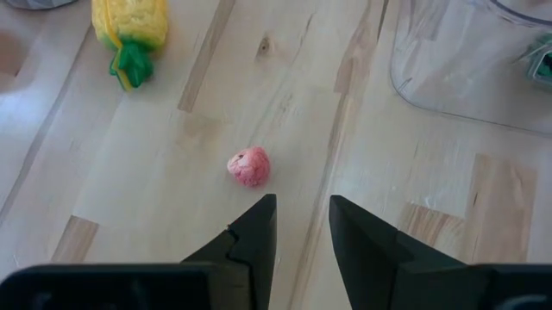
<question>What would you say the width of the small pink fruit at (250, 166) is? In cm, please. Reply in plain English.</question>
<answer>The estimated width of the small pink fruit at (250, 166) is 2.6 cm.</answer>
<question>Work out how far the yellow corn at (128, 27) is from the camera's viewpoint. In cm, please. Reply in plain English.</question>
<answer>Seen from the camera, the yellow corn at (128, 27) lies at a depth of 18.4 cm.</answer>
